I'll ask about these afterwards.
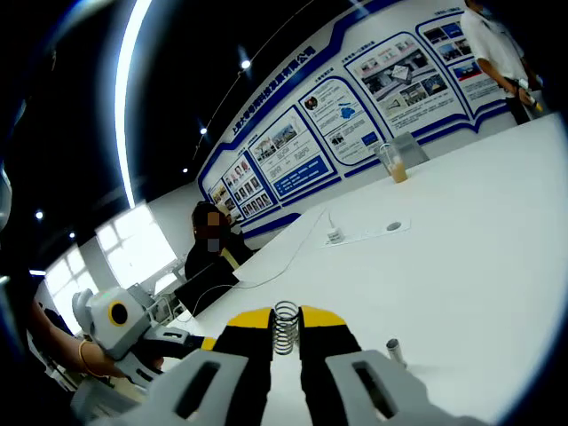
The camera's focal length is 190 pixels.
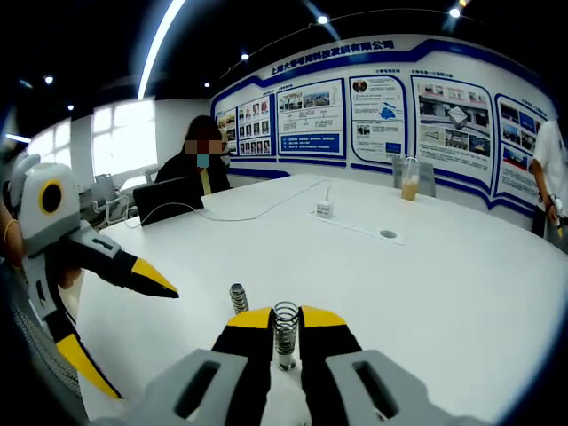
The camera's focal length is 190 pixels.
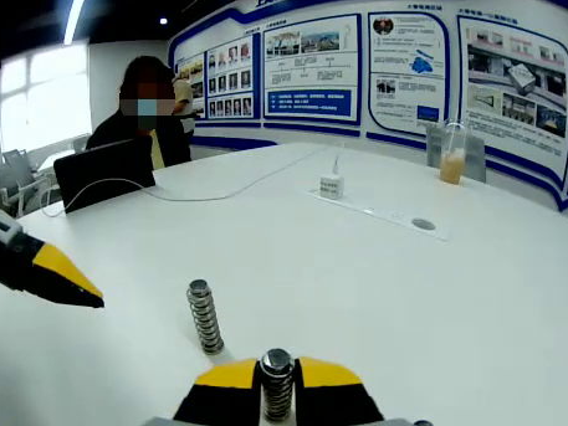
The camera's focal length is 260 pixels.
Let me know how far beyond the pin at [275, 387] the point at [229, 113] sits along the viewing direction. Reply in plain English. It's 3.12 metres deeper.
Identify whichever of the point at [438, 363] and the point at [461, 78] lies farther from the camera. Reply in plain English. The point at [461, 78] is deeper.
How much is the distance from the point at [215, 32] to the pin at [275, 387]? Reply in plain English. They're about 3.93 metres apart.
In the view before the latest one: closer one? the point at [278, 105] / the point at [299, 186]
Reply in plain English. The point at [299, 186] is nearer the lens.
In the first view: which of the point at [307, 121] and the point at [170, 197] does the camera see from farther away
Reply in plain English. It would be the point at [170, 197].
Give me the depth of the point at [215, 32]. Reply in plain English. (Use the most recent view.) Maybe 2.90 metres.
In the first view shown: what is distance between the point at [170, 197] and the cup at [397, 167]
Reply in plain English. The distance is about 5.02 metres.
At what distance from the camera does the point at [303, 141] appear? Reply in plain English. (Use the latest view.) Roughly 2.61 metres.
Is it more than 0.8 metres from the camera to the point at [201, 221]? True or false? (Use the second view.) False.
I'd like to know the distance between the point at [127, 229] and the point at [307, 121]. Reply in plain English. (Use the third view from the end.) The distance is about 4.54 metres.
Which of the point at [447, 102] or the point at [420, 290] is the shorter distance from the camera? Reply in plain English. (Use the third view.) The point at [420, 290], I think.
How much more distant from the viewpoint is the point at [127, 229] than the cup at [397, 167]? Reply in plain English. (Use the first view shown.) About 2.63 metres.
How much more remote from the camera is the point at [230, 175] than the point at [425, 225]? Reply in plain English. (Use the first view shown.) Roughly 3.24 metres.
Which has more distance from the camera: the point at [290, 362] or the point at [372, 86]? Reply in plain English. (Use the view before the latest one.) The point at [372, 86], I'd say.
